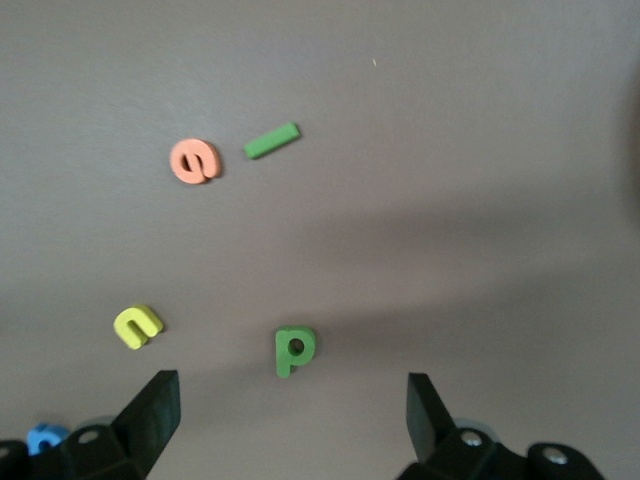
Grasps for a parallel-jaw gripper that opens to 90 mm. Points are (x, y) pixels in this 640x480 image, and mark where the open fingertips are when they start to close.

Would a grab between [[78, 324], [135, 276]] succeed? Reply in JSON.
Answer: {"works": false, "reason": "misses"}

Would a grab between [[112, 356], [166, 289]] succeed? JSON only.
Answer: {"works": true}

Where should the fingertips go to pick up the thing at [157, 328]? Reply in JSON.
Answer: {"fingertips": [[114, 342], [165, 302]]}

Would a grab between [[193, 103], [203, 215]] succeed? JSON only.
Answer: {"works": true}

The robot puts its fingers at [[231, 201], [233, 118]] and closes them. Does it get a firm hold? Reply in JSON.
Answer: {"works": false, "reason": "slips"}

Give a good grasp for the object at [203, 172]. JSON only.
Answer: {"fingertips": [[196, 200], [199, 119]]}

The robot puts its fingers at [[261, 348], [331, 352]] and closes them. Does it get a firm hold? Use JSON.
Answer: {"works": true}

